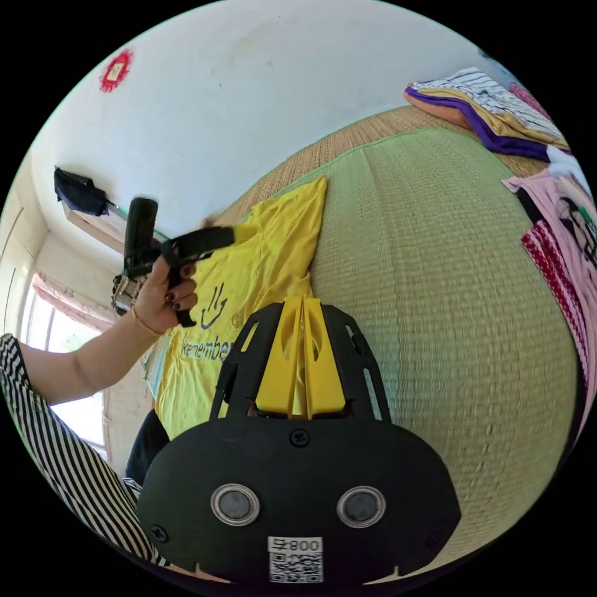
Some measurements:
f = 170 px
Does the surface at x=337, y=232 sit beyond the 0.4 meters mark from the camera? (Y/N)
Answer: N
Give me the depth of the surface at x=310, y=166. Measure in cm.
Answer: 41.6 centimeters
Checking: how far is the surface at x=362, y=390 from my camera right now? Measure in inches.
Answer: 2.5 inches
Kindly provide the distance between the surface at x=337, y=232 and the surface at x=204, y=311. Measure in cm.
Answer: 43.8 centimeters
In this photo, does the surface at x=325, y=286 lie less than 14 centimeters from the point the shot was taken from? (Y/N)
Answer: N
